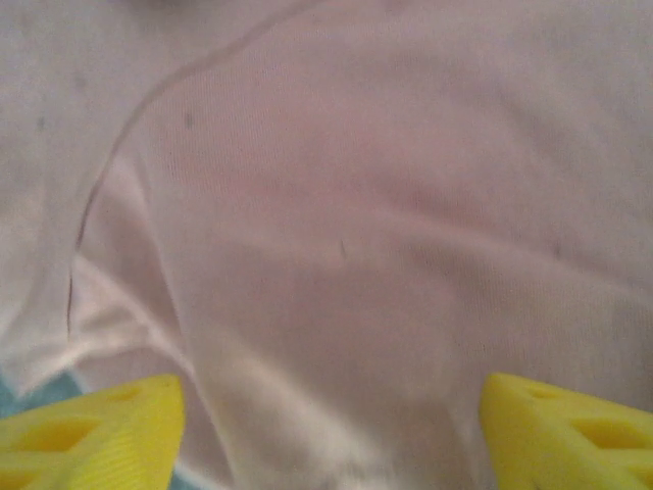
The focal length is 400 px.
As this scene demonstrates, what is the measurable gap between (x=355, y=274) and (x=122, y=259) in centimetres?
8.7

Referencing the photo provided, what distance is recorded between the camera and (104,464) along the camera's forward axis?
6.3 centimetres

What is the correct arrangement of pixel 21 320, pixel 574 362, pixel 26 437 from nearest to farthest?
pixel 26 437
pixel 574 362
pixel 21 320

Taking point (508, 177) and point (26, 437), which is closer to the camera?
point (26, 437)

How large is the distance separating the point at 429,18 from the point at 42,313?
177 mm

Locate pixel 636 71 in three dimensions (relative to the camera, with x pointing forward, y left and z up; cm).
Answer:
(11.7, -9.0, 5.0)

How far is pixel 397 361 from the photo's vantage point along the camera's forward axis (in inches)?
5.01

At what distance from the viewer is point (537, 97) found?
0.400ft

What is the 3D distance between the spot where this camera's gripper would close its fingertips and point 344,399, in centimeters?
4.0

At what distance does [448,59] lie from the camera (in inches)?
5.03

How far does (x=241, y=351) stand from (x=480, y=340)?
78 mm

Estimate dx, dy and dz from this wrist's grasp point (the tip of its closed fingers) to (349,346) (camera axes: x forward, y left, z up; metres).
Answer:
(0.037, -0.006, 0.001)

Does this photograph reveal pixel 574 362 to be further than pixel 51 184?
No

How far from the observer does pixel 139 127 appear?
0.15m

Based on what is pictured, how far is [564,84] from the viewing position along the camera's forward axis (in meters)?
0.12

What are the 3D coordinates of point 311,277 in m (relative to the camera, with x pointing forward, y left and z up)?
(0.134, 0.006, -0.012)

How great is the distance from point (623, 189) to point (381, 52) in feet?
0.28

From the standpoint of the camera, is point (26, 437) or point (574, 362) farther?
point (574, 362)

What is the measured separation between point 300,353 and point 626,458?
92 millimetres

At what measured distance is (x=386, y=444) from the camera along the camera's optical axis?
4.99 inches

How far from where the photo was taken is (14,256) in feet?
0.51

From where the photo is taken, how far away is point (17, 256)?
0.16m

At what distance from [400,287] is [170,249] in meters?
0.08

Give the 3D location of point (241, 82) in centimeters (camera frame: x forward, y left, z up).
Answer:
(14.2, 3.2, 5.7)

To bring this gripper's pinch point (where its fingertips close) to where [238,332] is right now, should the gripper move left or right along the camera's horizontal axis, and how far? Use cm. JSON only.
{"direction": "left", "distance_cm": 3.2}

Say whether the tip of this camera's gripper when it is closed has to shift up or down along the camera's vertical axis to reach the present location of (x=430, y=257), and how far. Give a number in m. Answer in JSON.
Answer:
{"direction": "up", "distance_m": 0.030}

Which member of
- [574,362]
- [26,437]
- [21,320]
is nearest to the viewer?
[26,437]
